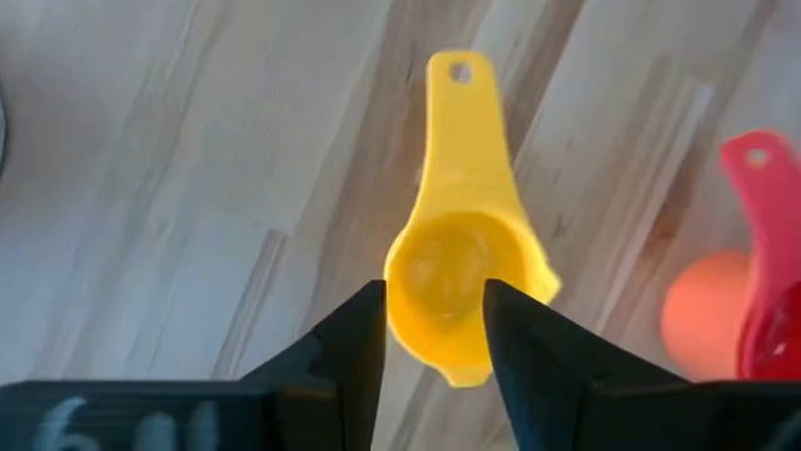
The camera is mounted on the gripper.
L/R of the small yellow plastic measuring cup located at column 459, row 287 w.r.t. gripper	Right.
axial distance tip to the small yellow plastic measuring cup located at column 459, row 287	82 millimetres.
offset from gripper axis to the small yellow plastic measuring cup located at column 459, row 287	17 millimetres right; 40 millimetres down.
